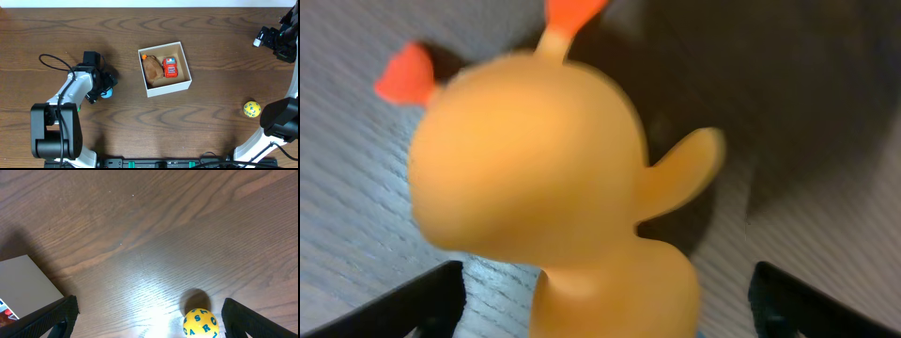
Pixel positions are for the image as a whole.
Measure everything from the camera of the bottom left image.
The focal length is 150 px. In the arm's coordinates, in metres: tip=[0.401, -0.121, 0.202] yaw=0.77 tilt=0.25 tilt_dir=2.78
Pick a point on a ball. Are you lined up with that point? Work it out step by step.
Ball: pixel (200, 323)
Going straight down, the gripper lands at: (160, 250)
Gap right in the picture ≈ 0.078 m
Gap up in the picture ≈ -0.123 m
Picture right, in the arm's axes = (cos(yaw), sin(yaw)) = (cos(0.77), sin(0.77)) = (0.718, 0.696)
Picture up, in the arm's axes = (-sin(yaw), cos(yaw)) = (-0.696, 0.718)
Move = gap right × picture right + gap up × picture up = 0.078 × (0.718, 0.696) + (-0.123) × (-0.696, 0.718) = (0.142, -0.034) m
Goal = tip + move = (0.401, -0.121) + (0.142, -0.034) = (0.543, -0.155) m
Length of the move = √(0.142² + (-0.034)²) = 0.146 m
Lined up (within 0.02 m)? 0.146 ≥ 0.02, so no
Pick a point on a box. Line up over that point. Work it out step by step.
Box: pixel (25, 284)
Going straight down, the gripper lands at: (160, 250)
Gap right in the picture ≈ -0.266 m
Gap up in the picture ≈ -0.068 m
Picture right, in the arm's axes = (cos(yaw), sin(yaw)) = (cos(0.77), sin(0.77)) = (0.718, 0.696)
Picture up, in the arm's axes = (-sin(yaw), cos(yaw)) = (-0.696, 0.718)
Move = gap right × picture right + gap up × picture up = -0.266 × (0.718, 0.696) + (-0.068) × (-0.696, 0.718) = (-0.144, -0.234) m
Goal = tip + move = (0.401, -0.121) + (-0.144, -0.234) = (0.257, -0.355) m
Length of the move = √((-0.144)² + (-0.234)²) = 0.275 m
Lined up to begin with (within 0.02 m)? 0.275 ≥ 0.02, so no
